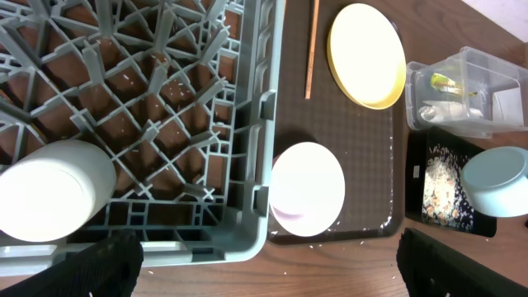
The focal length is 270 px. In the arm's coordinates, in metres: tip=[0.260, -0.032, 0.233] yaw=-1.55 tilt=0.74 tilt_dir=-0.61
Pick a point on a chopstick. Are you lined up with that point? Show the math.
Chopstick: at (308, 82)
Going straight down, the gripper lands at: (164, 200)
Gap right in the picture ≈ 0.200 m
Gap up in the picture ≈ 0.173 m
Picture right, in the arm's axes = (cos(yaw), sin(yaw)) = (cos(-1.55), sin(-1.55)) = (0.021, -1.000)
Picture up, in the arm's axes = (-sin(yaw), cos(yaw)) = (1.000, 0.021)
Move = gap right · picture right + gap up · picture up = 0.200 · (0.021, -1.000) + 0.173 · (1.000, 0.021) = (0.177, -0.196) m
Target = tip + move = (0.260, -0.032) + (0.177, -0.196) = (0.437, -0.228) m
Distance to move = √(0.177² + (-0.196)²) = 0.264 m
Lined up (within 0.02 m)? 0.264 ≥ 0.02, so no
